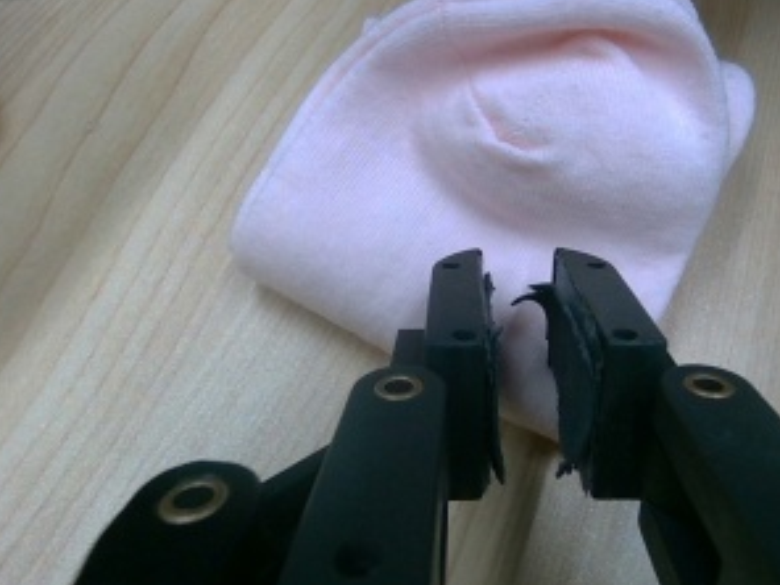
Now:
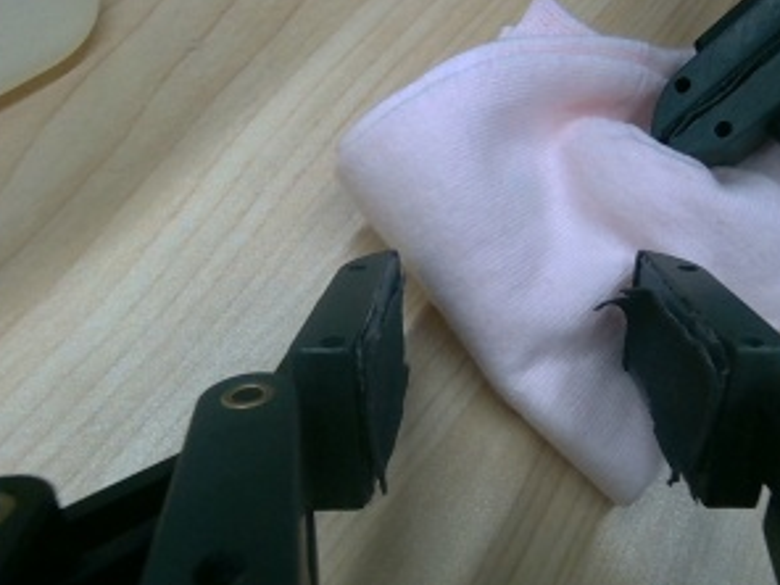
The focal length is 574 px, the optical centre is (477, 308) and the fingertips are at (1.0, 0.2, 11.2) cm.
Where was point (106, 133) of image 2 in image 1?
[19, 229]
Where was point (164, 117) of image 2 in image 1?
[72, 203]
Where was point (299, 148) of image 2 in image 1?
[204, 209]
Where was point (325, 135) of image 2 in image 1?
[227, 191]
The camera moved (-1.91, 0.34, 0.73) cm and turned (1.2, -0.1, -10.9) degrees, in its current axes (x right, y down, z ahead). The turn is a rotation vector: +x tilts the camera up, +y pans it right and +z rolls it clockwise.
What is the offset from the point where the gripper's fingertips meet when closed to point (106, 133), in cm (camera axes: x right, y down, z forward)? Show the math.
In image 1: (19, 229)
Lens distortion: small
Corrected for the turn = (19, 229) rotated by (-1.2, 0.1, 10.9) degrees = (44, 157)
Shift in x = 44 - 106 = -62 px
Pixels from centre = 44 - 477 = -433 px
Depth = (focal length * move right - pixels from centre * move ahead) / shift = (574 * (-1.91) - (-433) * 0.73) / (-62) = (-1096.34 - (-316.09)) / (-62) = -780.25 / (-62) = 12.6 cm
Right of the camera = (x - centre x) * depth / focal length = (106 - 477) * 12.6 / 574 = -8.1 cm
Down from the camera = (y - centre y) * depth / focal length = (133 - 308) * 12.6 / 574 = -3.8 cm
Offset = (right, down, depth) - fingertips = (-8.1, -3.8, 12.6) - (1.0, 0.2, 11.2) = (-9.1, -4.0, 1.4) cm
Would the fingertips close on that exact spot? no
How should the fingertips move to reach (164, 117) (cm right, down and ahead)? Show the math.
In image 1: (72, 203)
Lens distortion: small
Corrected for the turn = (72, 203) rotated by (-1.2, 0.1, 10.9) degrees = (101, 141)
Shift in x = 101 - 164 = -63 px
Pixels from centre = 101 - 477 = -376 px
Depth = (focal length * move right - pixels from centre * move ahead) / shift = (574 * (-1.91) - (-376) * 0.73) / (-63) = (-1096.34 - (-274.48)) / (-63) = -821.86 / (-63) = 13.0 cm
Right of the camera = (x - centre x) * depth / focal length = (164 - 477) * 13.0 / 574 = -7.1 cm
Down from the camera = (y - centre y) * depth / focal length = (117 - 308) * 13.0 / 574 = -4.3 cm
Offset = (right, down, depth) - fingertips = (-7.1, -4.3, 13.0) - (1.0, 0.2, 11.2) = (-8.1, -4.5, 1.8) cm
Would the fingertips close on that exact spot? no
